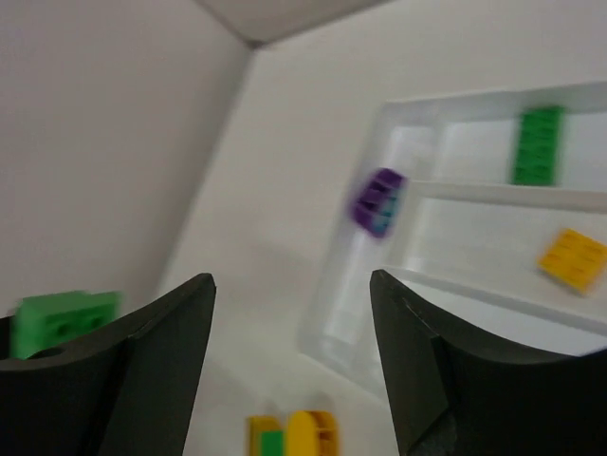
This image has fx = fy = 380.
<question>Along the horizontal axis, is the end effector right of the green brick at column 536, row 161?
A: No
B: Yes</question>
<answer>A</answer>
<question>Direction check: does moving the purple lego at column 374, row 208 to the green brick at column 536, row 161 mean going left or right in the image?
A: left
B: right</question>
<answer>B</answer>
